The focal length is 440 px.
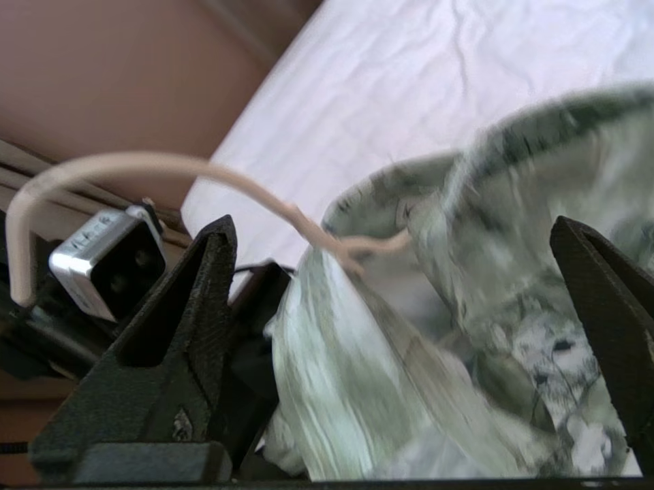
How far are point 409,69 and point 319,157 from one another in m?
0.207

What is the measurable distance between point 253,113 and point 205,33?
89.2 centimetres

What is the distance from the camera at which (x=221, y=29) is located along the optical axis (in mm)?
1597

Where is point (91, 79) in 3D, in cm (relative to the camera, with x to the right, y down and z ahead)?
(-77.2, -54.7, 150.3)

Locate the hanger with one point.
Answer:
[132,169]

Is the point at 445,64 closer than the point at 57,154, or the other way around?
the point at 445,64

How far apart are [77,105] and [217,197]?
3.048 feet

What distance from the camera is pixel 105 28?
1422mm

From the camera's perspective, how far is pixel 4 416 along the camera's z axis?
2.087 metres

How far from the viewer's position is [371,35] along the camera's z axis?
774 millimetres

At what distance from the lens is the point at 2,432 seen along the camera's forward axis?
2044 millimetres

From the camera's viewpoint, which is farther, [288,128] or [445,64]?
[288,128]

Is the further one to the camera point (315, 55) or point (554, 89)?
point (315, 55)

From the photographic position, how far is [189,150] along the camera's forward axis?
1814 millimetres

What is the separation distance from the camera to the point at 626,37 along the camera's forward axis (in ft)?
1.687

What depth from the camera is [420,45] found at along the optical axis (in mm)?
704

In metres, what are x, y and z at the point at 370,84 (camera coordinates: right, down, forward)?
(0.075, -0.274, 0.742)

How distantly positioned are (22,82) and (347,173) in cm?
118.6
